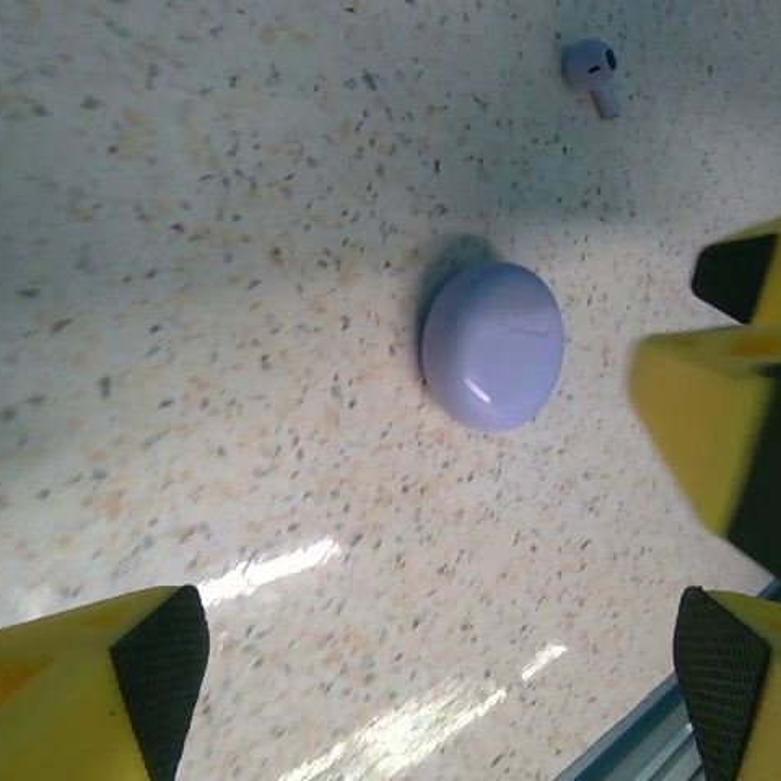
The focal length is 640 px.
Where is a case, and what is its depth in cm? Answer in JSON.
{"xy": [492, 345], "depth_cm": 17.1}
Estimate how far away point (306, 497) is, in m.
0.161
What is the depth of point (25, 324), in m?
0.115
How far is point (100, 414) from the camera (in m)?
0.126
